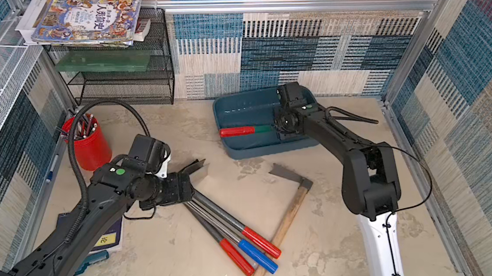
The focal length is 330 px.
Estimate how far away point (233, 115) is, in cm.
119.0
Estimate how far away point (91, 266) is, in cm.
85.8
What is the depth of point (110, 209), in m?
0.53
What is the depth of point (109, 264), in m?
0.87
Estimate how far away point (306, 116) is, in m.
0.79
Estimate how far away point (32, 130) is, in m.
1.03
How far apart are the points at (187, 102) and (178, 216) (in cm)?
48.2
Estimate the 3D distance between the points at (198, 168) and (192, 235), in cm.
19.0
